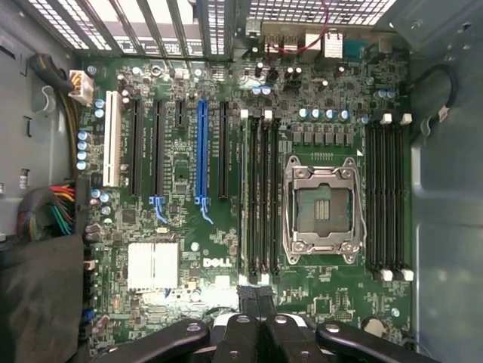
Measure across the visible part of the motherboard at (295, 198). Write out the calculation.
Physical span ≈ 30.6 cm
Edges: (90, 203), (409, 196)
Span in pixels = √((409 - 90)² + (203 - 196)²) = 319 px
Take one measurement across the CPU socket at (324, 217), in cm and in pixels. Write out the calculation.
Physical span ≈ 8.4 cm
Edges: (324, 166), (324, 253)
Span in pixels = 253 - 166 = 87 px
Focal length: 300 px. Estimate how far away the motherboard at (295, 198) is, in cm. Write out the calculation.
Distance from the camera = focal length × physical span / span in pixels = 300 × 30.6 / 319 = 28.8 cm
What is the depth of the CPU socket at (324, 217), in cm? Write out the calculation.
Distance from the camera = focal length × physical span / span in pixels = 300 × 8.4 / 87 = 29.0 cm
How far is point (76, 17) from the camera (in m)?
0.221
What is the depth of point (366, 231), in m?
0.289
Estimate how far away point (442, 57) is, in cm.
25.4
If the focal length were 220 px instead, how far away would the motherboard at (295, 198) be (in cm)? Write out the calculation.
Distance from the camera = focal length × physical span / span in pixels = 220 × 30.6 / 319 = 21.1 cm
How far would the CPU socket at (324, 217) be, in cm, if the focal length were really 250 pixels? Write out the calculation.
Distance from the camera = focal length × physical span / span in pixels = 250 × 8.4 / 87 = 24.1 cm
